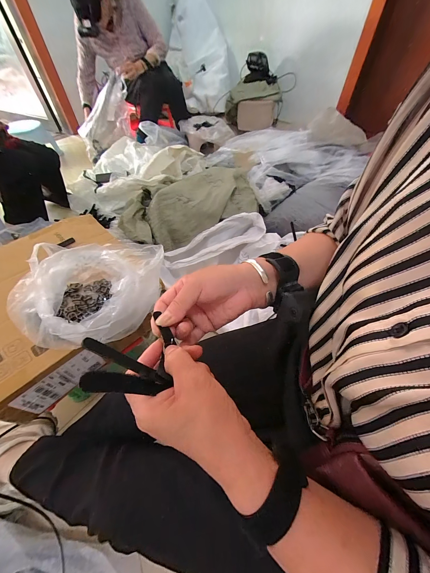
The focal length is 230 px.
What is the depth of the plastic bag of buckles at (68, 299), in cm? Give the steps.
Edges: (8, 296), (159, 296)
Real size ≈ 30.3 cm
Apparent size = 159 - 8 = 151 px
Distance = focal length × real size / apparent size = 230 × 30.3 / 151 = 46.2 cm
